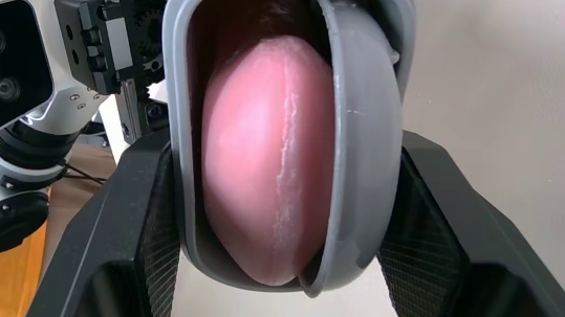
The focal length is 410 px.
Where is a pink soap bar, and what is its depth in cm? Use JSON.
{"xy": [267, 130], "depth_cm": 6.0}
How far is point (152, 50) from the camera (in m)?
0.15
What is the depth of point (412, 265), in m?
0.07
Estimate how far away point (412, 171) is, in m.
0.07
